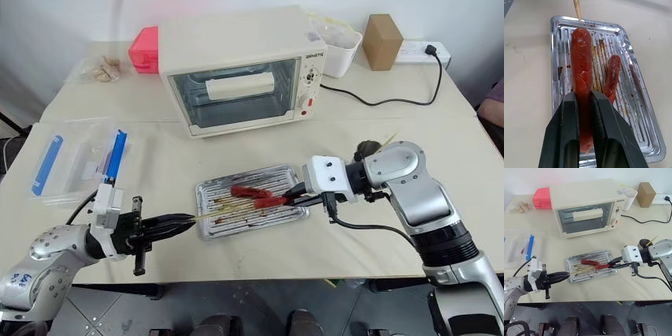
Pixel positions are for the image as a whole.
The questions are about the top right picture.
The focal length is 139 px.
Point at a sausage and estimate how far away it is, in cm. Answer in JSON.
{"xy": [582, 75], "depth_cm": 9.0}
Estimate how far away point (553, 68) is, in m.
0.192
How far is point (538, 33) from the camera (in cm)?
22.4
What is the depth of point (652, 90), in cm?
22.9
